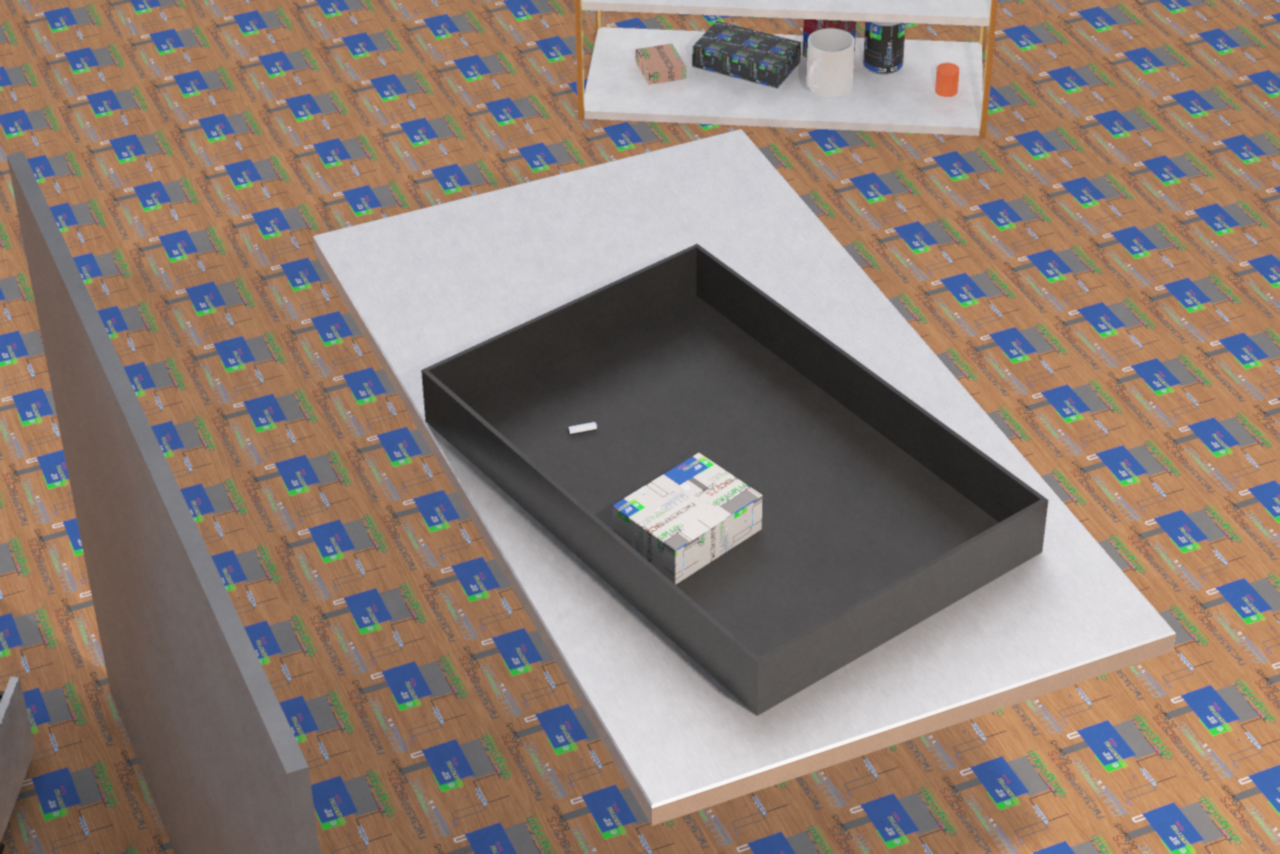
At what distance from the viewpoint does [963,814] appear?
3438mm

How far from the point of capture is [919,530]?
9.370 feet

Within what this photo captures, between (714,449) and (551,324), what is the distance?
0.834 ft

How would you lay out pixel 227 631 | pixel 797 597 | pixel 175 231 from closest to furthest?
pixel 227 631
pixel 797 597
pixel 175 231

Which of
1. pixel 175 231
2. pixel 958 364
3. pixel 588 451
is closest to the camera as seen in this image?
pixel 588 451

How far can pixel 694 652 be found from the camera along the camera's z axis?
270.0cm

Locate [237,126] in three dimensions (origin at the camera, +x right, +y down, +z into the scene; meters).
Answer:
(-0.729, -0.544, 4.740)

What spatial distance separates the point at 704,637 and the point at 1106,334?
1752 mm

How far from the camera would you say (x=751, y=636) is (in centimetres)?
273.0

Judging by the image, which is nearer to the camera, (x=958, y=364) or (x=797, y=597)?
(x=797, y=597)

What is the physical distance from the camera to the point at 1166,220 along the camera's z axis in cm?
448.4

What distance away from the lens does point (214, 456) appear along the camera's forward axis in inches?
158.22

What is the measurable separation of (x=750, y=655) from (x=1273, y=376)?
181.0 cm

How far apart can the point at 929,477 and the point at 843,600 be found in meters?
0.227

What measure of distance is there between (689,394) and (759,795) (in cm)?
68.3

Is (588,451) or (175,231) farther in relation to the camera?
(175,231)

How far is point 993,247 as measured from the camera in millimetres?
4427

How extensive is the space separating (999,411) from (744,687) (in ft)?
5.060

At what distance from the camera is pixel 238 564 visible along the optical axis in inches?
150.70

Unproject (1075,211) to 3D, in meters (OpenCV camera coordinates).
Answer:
(0.750, -0.371, 4.507)

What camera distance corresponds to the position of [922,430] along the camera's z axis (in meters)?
2.914

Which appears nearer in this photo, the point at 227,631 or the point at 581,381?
the point at 227,631

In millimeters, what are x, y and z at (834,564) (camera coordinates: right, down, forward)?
(209, 148, 2815)
